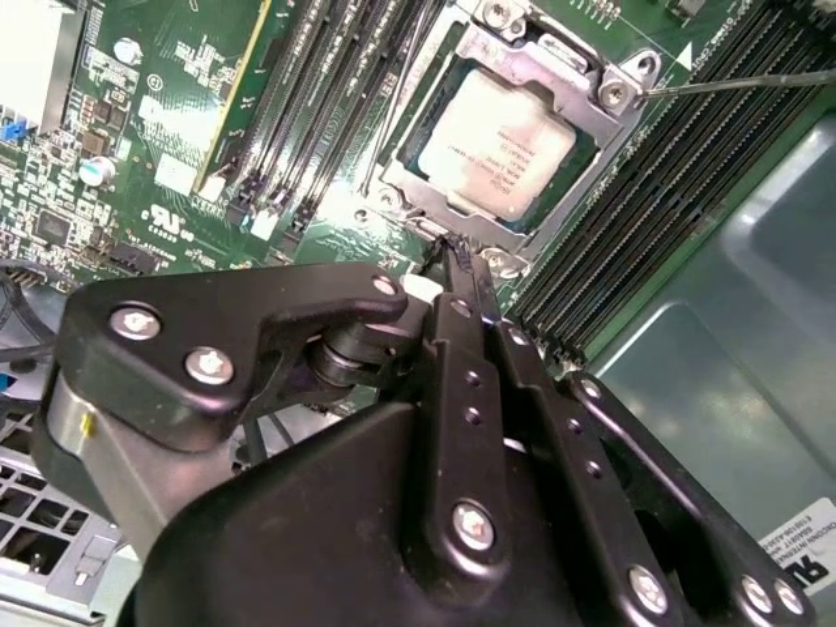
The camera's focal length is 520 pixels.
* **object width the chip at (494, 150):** 1.7 inches
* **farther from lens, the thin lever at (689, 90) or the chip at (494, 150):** The chip
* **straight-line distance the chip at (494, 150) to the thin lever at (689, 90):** 2.4 inches
